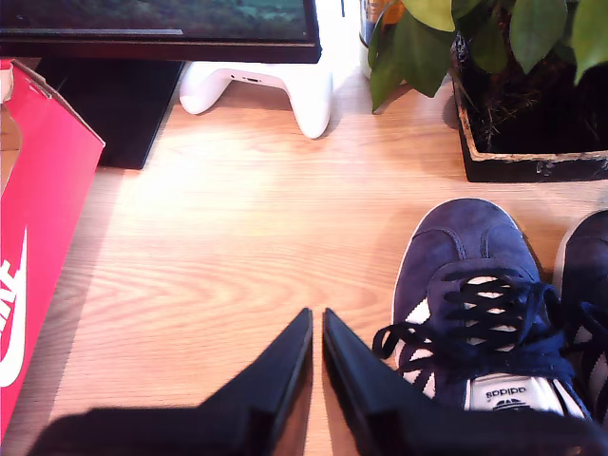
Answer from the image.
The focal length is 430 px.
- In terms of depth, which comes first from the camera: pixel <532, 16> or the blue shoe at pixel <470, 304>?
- Pixel <532, 16>.
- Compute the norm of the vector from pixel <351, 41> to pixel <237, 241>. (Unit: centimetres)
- 25.9 centimetres.
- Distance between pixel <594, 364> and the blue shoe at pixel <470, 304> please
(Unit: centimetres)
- 10.8 centimetres.
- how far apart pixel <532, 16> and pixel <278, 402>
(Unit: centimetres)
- 22.6 centimetres.
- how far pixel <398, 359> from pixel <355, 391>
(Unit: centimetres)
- 21.0 centimetres.
